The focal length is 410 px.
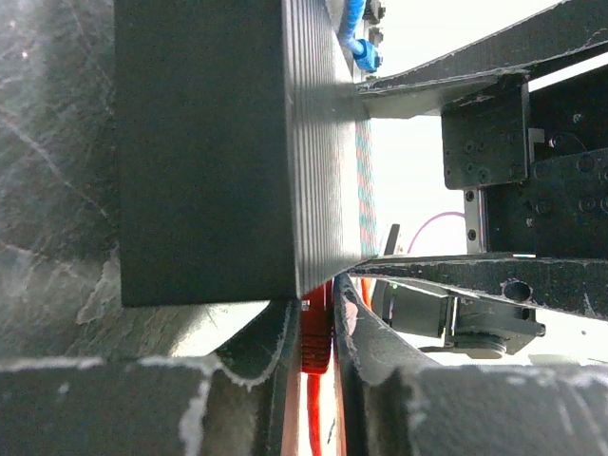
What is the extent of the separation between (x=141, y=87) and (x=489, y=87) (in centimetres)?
15.3

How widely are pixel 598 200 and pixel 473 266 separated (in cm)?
5.1

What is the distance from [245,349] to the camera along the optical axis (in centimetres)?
8.1

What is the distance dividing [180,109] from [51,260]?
4.0 centimetres

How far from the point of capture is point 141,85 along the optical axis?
6.5 cm

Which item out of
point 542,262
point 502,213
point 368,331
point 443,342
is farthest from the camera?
point 443,342

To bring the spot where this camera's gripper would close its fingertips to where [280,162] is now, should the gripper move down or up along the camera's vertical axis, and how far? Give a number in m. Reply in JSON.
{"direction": "up", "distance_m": 0.029}

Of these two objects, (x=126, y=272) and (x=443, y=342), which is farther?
(x=443, y=342)

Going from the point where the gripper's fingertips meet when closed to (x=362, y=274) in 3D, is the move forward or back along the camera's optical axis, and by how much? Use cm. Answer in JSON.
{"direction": "forward", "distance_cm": 2.2}

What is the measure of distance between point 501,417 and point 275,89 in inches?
2.04

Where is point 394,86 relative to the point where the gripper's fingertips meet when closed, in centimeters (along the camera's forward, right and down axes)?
(1.7, 3.2, -7.7)

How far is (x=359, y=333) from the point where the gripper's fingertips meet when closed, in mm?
61

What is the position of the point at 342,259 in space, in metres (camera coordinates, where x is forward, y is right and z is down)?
(0.114, 0.011, 0.009)

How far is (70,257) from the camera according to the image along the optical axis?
82 mm

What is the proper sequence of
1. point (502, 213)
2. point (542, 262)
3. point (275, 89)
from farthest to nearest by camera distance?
point (502, 213) → point (542, 262) → point (275, 89)

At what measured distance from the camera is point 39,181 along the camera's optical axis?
74 mm

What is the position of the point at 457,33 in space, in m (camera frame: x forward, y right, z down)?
(0.522, 0.199, -0.252)

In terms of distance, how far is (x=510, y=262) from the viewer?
0.495ft

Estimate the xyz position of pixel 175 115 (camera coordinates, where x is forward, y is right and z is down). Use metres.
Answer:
(0.065, -0.020, -0.017)

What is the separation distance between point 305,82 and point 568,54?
120 millimetres

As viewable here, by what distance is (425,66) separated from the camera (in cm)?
16.5

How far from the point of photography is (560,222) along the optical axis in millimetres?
159

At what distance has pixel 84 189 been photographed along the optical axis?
8.3 centimetres

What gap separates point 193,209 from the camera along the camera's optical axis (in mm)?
64

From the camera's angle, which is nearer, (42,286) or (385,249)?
(42,286)

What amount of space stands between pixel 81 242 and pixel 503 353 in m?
0.386

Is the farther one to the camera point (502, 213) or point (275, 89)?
point (502, 213)
